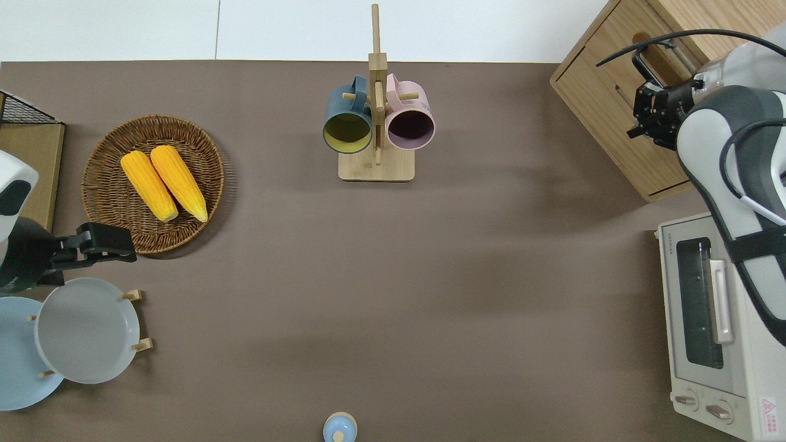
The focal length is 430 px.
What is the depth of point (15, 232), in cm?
37.1
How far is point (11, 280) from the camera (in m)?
0.37
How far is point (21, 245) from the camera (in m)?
0.37
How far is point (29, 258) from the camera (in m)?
0.38
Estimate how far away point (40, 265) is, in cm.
39.6
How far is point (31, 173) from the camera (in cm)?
35.1
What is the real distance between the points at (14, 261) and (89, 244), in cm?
6.2
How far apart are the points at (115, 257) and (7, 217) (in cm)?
13.8
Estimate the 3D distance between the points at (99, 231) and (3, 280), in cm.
8.8
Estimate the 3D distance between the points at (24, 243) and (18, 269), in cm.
2.3
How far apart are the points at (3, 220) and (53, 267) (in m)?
0.10
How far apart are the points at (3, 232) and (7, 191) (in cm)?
3.5
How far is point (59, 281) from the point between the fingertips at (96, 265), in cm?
4.2
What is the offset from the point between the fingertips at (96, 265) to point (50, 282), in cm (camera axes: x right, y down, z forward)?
-3.7, 1.8, -2.4
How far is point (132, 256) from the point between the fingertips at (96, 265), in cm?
5.1
